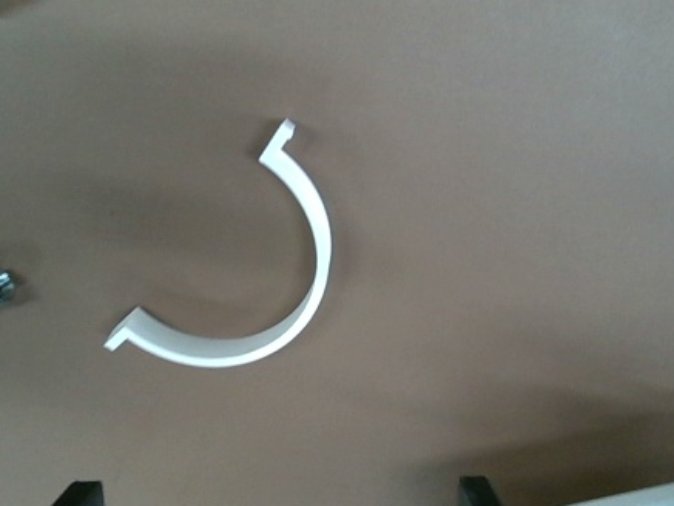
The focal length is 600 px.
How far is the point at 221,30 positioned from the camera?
1.139 ft

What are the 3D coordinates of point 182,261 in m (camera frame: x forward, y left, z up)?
(0.398, 0.103, -0.006)

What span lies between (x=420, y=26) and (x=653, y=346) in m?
0.264

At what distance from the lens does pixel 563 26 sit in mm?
342

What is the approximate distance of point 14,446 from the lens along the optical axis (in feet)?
1.495

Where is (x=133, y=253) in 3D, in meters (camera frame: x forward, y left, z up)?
(0.397, 0.137, -0.001)

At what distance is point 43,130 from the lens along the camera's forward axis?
370 millimetres

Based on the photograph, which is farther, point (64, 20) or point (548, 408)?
point (548, 408)

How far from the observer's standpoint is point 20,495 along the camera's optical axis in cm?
47.3

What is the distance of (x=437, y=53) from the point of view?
349mm

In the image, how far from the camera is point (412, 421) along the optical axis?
1.431 ft

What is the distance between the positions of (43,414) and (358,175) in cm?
30.0

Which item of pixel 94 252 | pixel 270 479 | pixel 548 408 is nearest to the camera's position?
pixel 94 252

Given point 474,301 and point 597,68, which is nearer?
point 597,68

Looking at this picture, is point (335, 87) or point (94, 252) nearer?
point (335, 87)

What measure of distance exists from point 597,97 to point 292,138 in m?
0.182

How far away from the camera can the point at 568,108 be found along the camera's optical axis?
0.357 metres

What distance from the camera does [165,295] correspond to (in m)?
0.407

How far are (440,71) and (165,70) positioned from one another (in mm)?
163

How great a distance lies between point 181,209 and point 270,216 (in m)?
0.058

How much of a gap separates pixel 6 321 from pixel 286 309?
0.201 meters

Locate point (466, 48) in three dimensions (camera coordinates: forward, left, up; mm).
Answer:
(347, -74, 118)

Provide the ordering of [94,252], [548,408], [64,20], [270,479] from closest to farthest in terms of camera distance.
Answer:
[64,20] < [94,252] < [548,408] < [270,479]
